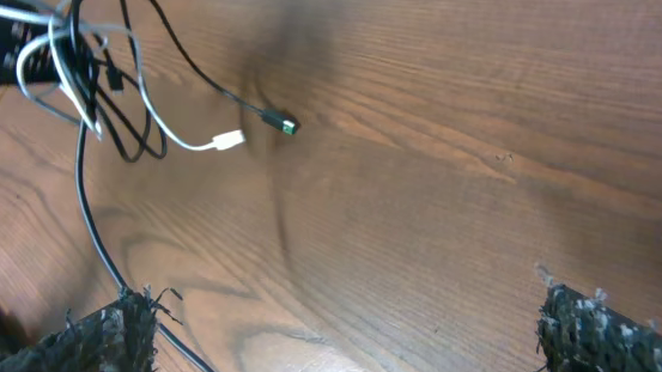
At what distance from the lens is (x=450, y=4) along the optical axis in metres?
0.394

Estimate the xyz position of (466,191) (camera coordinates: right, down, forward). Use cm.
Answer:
(11.1, 0.5, 31.6)

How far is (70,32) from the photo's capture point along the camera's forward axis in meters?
0.279

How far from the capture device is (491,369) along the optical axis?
0.263m

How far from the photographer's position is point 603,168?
278 mm

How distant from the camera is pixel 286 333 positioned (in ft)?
1.108

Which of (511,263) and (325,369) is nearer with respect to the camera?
(511,263)

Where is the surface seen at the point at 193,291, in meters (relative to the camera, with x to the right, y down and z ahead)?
(-0.140, 0.107, 0.399)

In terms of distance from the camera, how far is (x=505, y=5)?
36.5 cm

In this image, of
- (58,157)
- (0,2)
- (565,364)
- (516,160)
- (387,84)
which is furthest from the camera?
(58,157)

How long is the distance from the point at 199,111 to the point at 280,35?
5.64 inches

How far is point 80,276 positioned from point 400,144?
0.422 m

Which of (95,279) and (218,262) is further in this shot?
(95,279)

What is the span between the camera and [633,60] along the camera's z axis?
11.68 inches

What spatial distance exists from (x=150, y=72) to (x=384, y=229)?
0.462 m

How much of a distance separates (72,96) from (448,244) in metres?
0.315

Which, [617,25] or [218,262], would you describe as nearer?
[617,25]

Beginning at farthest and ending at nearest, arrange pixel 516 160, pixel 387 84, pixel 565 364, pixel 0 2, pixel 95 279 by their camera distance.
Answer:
pixel 95 279 → pixel 387 84 → pixel 516 160 → pixel 0 2 → pixel 565 364

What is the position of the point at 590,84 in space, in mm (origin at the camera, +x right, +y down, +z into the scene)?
(208, -82, 304)

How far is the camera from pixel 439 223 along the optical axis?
1.037 feet

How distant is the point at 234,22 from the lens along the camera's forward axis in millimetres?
547

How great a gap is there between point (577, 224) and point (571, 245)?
1.6 cm

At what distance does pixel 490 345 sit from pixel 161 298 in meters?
0.326
